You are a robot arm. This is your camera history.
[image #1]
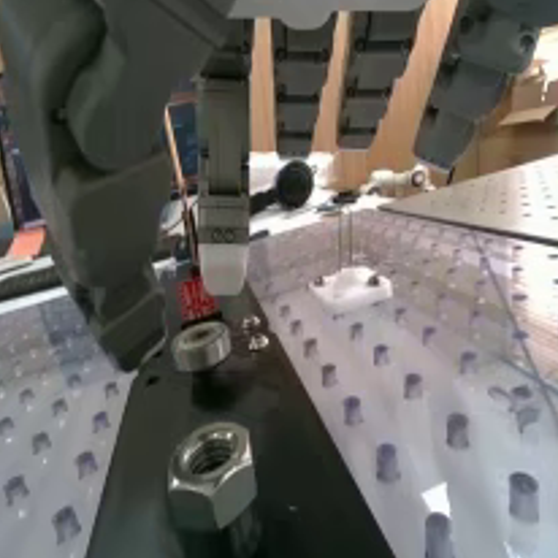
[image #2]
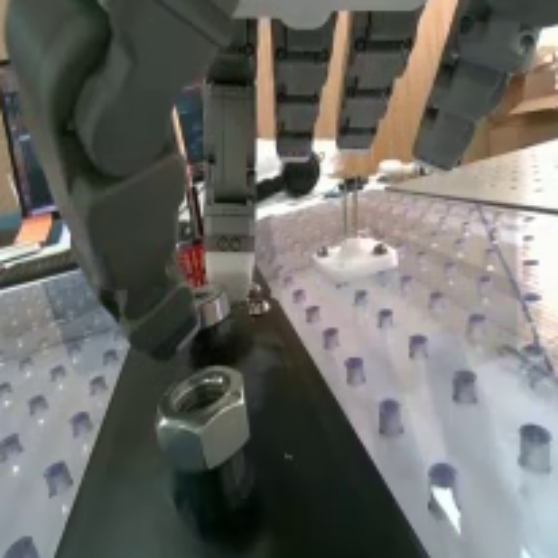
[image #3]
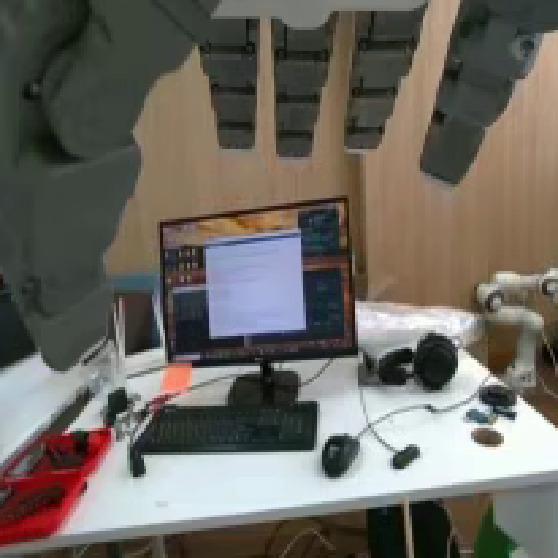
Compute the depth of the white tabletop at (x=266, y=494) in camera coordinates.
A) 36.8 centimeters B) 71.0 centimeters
B
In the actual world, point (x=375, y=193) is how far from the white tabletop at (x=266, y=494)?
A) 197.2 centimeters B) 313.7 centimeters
A
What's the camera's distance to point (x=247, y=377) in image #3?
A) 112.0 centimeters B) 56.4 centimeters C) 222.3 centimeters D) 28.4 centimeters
A
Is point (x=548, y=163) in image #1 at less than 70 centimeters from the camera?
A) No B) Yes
B
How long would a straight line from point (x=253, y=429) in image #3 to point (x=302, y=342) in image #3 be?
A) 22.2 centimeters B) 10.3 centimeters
A
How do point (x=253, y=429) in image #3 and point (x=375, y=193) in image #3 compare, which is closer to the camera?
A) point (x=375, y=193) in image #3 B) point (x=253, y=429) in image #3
B
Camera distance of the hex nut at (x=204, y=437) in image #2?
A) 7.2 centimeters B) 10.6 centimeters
A
